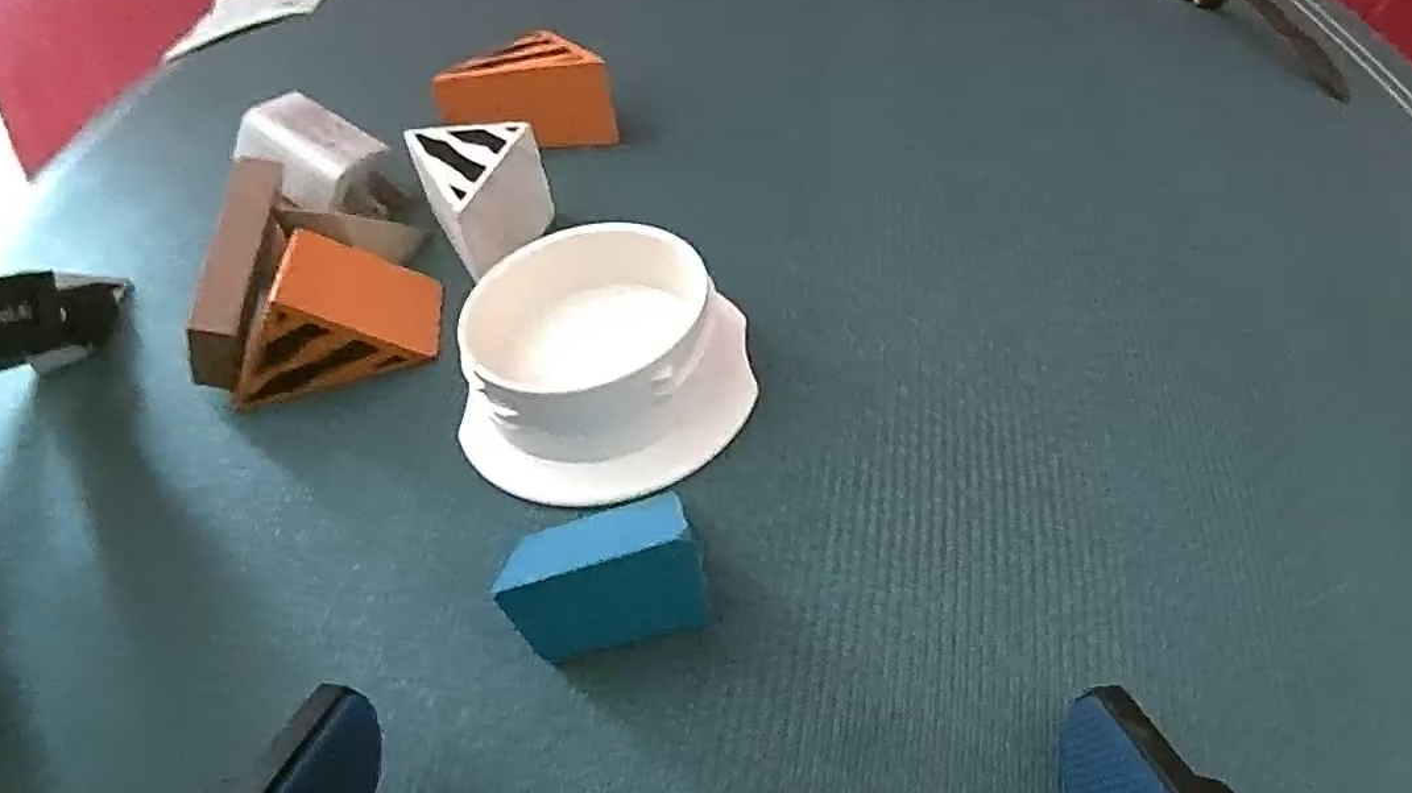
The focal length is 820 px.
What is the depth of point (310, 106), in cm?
21.9
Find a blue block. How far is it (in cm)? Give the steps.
Location: (608, 580)
Opposite edges: (504, 609), (701, 555)
Span in pixels = √((701 - 504)² + (609 - 555)²) = 204 px
True span ≈ 3.2 cm
Distance = focal length · true span / span in pixels = 820 · 3.2 / 204 = 12.9 cm
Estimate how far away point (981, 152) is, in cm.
21.4
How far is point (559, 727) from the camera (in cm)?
12.5
